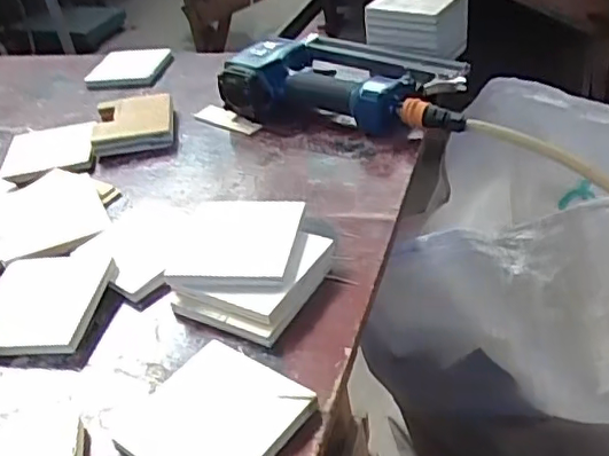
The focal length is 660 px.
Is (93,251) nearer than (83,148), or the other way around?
(93,251)

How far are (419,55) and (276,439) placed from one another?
1.523 ft

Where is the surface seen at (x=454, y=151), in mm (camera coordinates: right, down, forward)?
(160, -81, 701)

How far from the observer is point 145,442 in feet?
1.32

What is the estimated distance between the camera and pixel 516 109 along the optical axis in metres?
0.70

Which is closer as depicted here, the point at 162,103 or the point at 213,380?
the point at 213,380

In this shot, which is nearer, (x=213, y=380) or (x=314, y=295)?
(x=213, y=380)

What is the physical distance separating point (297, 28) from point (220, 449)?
1.94m

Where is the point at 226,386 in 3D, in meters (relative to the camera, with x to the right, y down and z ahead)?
(-0.049, 0.100, 0.423)

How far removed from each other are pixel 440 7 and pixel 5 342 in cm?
52.6

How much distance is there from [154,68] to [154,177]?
0.783ft

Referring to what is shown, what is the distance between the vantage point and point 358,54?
0.72 m

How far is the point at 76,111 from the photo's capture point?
0.76 m

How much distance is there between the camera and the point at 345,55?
0.72 metres

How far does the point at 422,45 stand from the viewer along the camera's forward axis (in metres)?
0.70

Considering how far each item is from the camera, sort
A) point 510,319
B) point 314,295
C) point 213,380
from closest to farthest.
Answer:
point 213,380 < point 314,295 < point 510,319

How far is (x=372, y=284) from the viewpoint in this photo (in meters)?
0.48

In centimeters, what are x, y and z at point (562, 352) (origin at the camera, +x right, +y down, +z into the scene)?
(21.5, 10.4, 54.3)

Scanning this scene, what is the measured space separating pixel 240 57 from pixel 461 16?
0.26 meters

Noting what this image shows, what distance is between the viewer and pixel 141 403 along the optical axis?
42.9cm

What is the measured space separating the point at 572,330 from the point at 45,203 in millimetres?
462

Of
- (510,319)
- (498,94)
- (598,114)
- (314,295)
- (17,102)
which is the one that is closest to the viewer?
(314,295)

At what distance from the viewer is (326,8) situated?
2052mm
